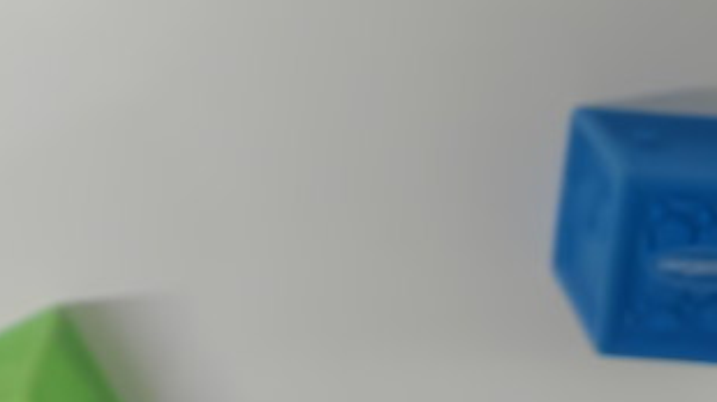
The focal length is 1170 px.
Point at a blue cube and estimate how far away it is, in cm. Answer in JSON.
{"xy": [692, 227], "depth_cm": 29.9}
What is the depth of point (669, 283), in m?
0.303
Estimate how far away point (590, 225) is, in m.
0.320
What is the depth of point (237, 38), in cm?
33.8
